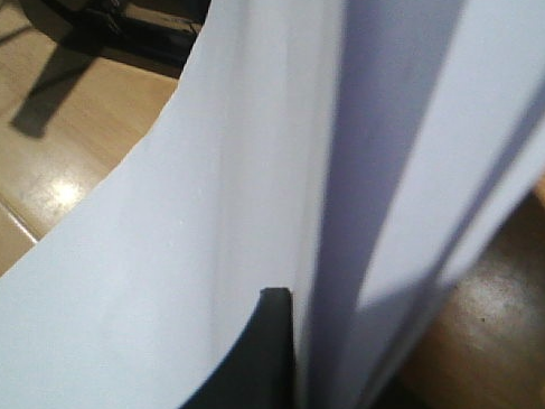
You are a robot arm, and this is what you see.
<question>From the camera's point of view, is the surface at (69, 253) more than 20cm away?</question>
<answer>yes</answer>
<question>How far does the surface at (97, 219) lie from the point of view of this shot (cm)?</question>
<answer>about 25.4cm</answer>
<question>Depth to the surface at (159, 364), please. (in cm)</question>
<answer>about 21.3cm</answer>
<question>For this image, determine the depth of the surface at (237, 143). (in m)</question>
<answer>about 0.221m</answer>
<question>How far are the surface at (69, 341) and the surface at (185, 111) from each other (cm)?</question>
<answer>about 11.0cm</answer>
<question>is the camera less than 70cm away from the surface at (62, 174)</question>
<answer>yes</answer>
